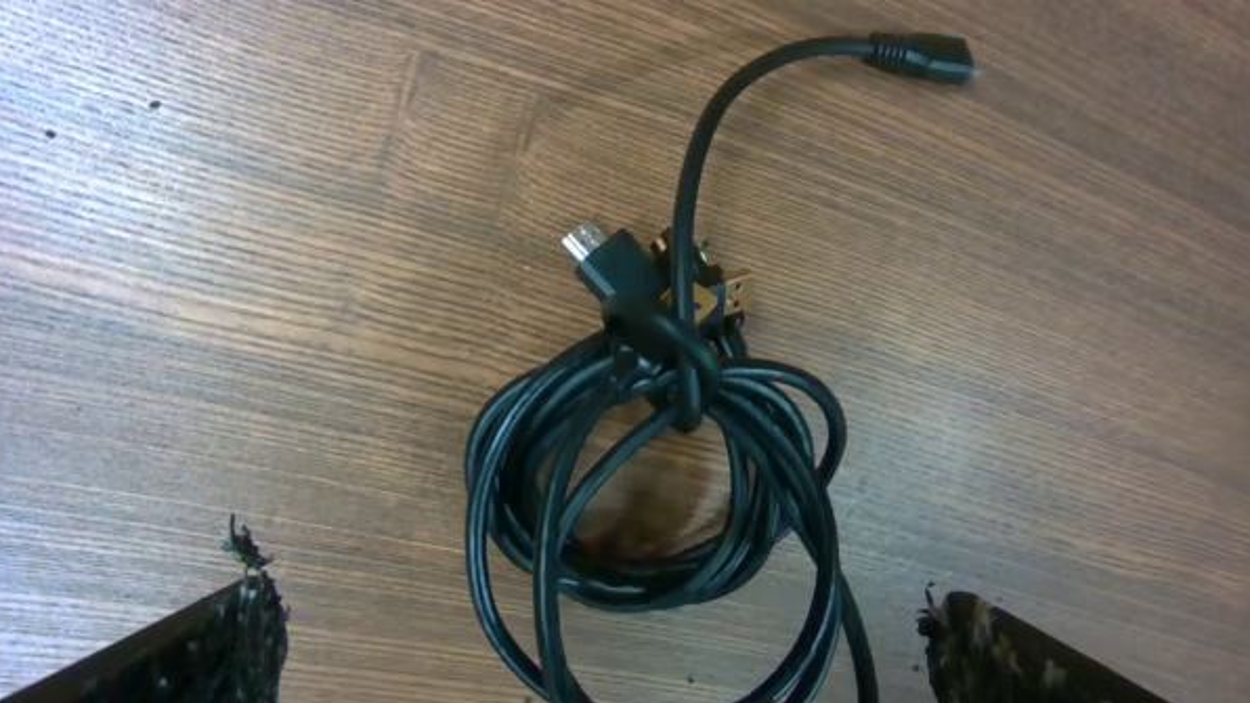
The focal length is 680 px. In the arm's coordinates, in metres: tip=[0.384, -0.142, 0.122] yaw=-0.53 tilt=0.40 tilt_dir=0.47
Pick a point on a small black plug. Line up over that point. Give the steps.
Small black plug: pixel (925, 55)
Going straight down, the gripper lands at: (534, 457)
Error right in the image: about 0.132 m
Error up in the image: about 0.126 m
Image right, in the arm's axes = (cos(yaw), sin(yaw)) = (cos(-0.53), sin(-0.53)) = (0.863, -0.506)
Image up, in the arm's axes = (-sin(yaw), cos(yaw)) = (0.506, 0.863)
Move = error right * image right + error up * image up = 0.132 * (0.863, -0.506) + 0.126 * (0.506, 0.863) = (0.178, 0.042) m
Target = tip + move = (0.384, -0.142) + (0.178, 0.042) = (0.562, -0.100) m
Distance to move = sqrt(0.178^2 + 0.042^2) = 0.183 m
Lined up to begin with (within 0.02 m)? 0.183 >= 0.02, so no
